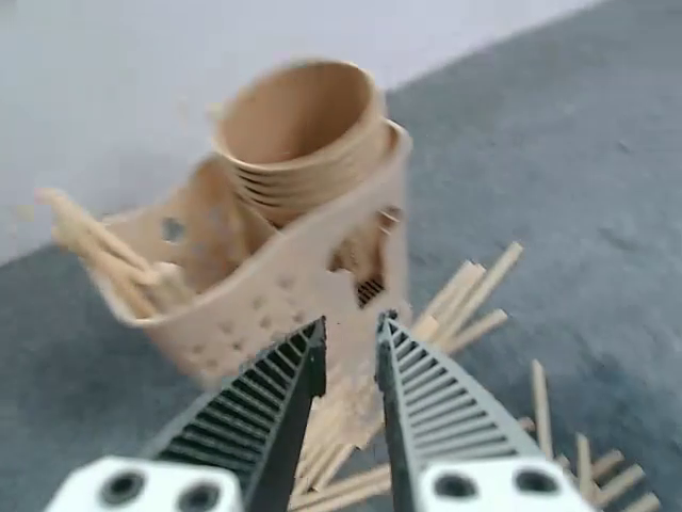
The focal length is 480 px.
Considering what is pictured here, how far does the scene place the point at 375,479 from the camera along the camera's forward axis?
275 mm

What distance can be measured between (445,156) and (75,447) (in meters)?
0.375

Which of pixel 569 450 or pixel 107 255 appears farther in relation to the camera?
pixel 569 450

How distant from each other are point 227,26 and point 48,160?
19.0cm

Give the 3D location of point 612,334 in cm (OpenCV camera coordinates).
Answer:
(17.3, 4.8, 30.7)

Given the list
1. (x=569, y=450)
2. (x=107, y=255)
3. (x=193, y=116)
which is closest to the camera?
(x=107, y=255)

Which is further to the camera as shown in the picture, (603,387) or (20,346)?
(20,346)

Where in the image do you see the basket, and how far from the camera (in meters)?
[268,289], 0.207 meters

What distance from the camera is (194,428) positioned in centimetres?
9.1

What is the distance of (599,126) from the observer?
1.441 ft

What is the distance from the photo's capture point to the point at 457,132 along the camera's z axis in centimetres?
46.7

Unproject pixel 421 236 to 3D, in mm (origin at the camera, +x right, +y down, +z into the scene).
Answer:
(65, -18, 390)

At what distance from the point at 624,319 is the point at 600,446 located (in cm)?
8.8

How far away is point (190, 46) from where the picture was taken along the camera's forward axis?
40.6cm

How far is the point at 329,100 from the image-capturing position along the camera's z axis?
24.3 cm

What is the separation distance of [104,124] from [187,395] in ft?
0.800

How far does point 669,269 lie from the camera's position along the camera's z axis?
33.0 cm

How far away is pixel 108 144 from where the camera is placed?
1.399ft
